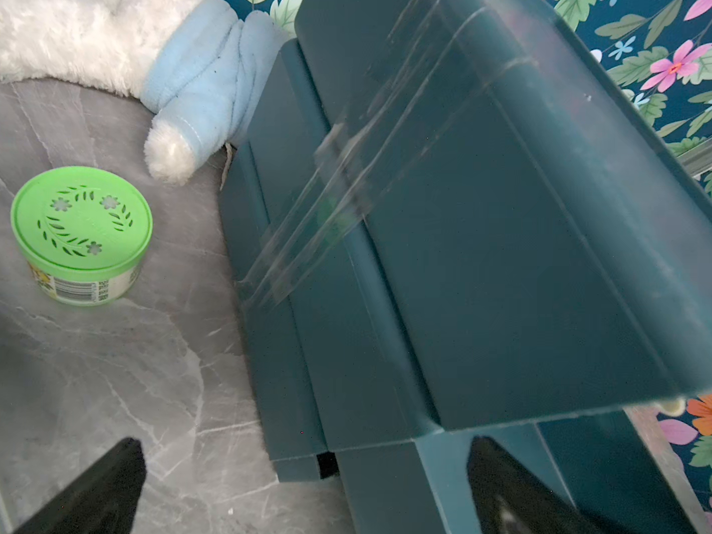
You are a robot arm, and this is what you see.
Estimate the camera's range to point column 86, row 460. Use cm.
17 cm.
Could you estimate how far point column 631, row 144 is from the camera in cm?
19 cm.
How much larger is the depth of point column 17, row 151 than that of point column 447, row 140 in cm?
10 cm.
